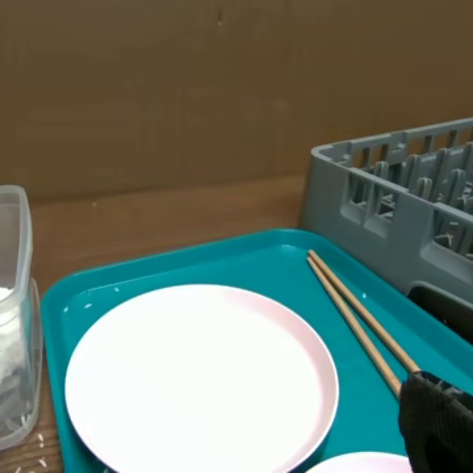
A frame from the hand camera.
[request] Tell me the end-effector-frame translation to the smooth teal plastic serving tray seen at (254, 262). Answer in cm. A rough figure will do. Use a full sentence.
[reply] Using the gripper's own axes, the move from the fingertips to the smooth teal plastic serving tray seen at (254, 262) is 6cm right, 15cm down and 32cm forward.
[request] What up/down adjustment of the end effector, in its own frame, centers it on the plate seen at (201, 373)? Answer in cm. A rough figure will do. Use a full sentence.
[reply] For the arm to point straight at the plate seen at (201, 373), its up/down shift in the end effector's frame is 16cm down.
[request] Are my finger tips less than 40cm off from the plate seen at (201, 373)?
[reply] yes
